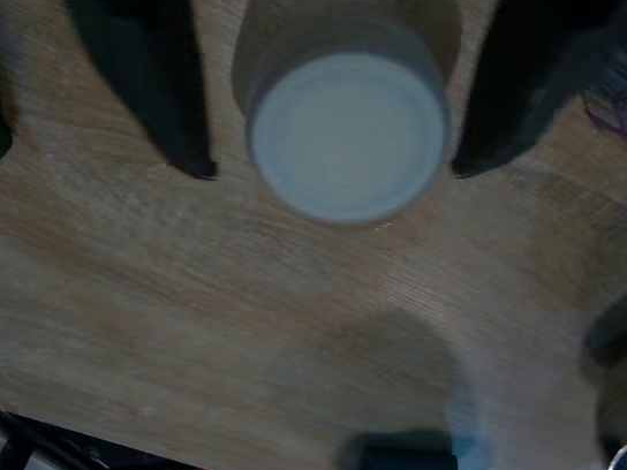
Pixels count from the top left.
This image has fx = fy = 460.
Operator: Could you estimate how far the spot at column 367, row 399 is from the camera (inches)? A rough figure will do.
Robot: It's 14 inches away.
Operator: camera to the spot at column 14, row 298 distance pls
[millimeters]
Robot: The spot at column 14, row 298 sits about 307 millimeters away.
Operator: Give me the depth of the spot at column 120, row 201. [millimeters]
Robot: Close to 252 millimeters.
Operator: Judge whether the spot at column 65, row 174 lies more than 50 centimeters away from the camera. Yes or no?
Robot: No
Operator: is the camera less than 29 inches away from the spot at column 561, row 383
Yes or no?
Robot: Yes
